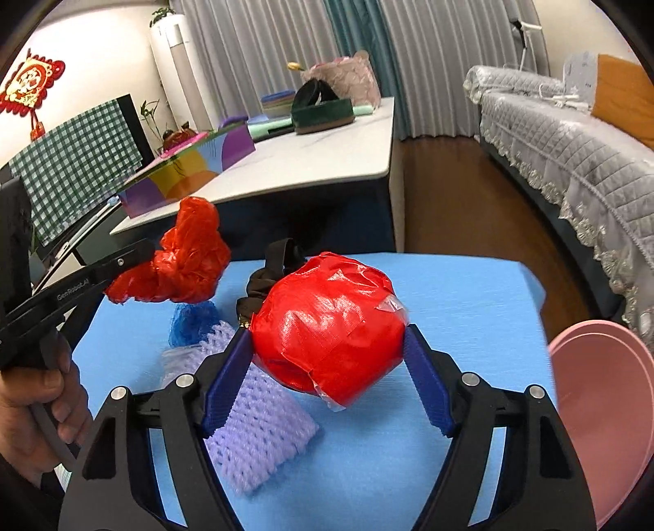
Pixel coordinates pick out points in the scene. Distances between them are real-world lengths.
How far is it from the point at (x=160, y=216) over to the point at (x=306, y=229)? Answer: About 24.9 cm
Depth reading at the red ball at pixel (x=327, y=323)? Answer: About 10.8 cm
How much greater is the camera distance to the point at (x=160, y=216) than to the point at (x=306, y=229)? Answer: About 5.2 cm
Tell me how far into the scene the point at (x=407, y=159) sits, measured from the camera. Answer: About 138.8 cm
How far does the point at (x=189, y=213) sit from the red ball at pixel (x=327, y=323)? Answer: About 15.3 cm
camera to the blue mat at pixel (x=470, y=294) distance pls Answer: About 20.6 cm
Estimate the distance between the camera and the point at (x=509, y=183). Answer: About 93.4 cm
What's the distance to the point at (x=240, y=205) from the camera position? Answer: About 27.3 cm
